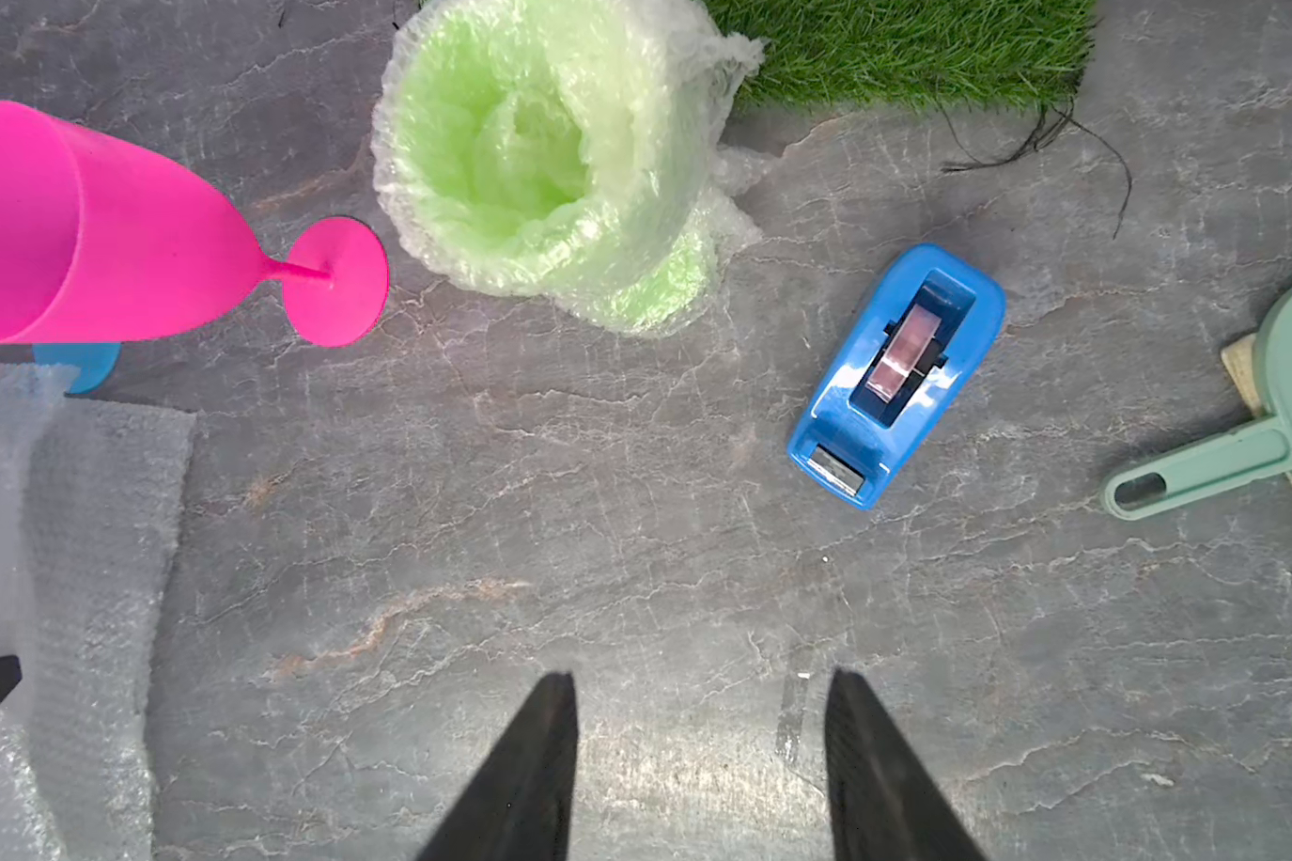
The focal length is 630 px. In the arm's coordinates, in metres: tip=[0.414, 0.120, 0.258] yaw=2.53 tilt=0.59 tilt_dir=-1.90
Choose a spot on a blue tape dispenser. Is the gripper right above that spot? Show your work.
Blue tape dispenser: pixel (930, 321)
Spot straight below the gripper: (781, 509)
Error right in the picture: about 0.068 m
Error up in the picture: about 0.083 m
Picture right, in the arm's axes = (cos(yaw), sin(yaw)) = (cos(2.53), sin(2.53)) = (-0.819, 0.574)
Picture up, in the arm's axes = (-sin(yaw), cos(yaw)) = (-0.574, -0.819)
Move = error right * picture right + error up * picture up = 0.068 * (-0.819, 0.574) + 0.083 * (-0.574, -0.819) = (-0.103, -0.029) m
New position = tip + move = (0.414, 0.120) + (-0.103, -0.029) = (0.311, 0.091) m
Distance to move = sqrt((-0.103)^2 + (-0.029)^2) = 0.107 m
Lined up (within 0.02 m)? 0.107 >= 0.02, so no
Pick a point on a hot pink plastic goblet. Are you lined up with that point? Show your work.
Hot pink plastic goblet: pixel (135, 274)
Spot straight below the gripper: (781, 509)
Error right in the picture: about -0.239 m
Error up in the picture: about 0.092 m
Picture right, in the arm's axes = (cos(yaw), sin(yaw)) = (cos(2.53), sin(2.53)) = (-0.819, 0.574)
Picture up, in the arm's axes = (-sin(yaw), cos(yaw)) = (-0.574, -0.819)
Move = error right * picture right + error up * picture up = -0.239 * (-0.819, 0.574) + 0.092 * (-0.574, -0.819) = (0.143, -0.213) m
New position = tip + move = (0.414, 0.120) + (0.143, -0.213) = (0.557, -0.093) m
Distance to move = sqrt(0.143^2 + (-0.213)^2) = 0.257 m
Lined up (within 0.02 m)? 0.257 >= 0.02, so no
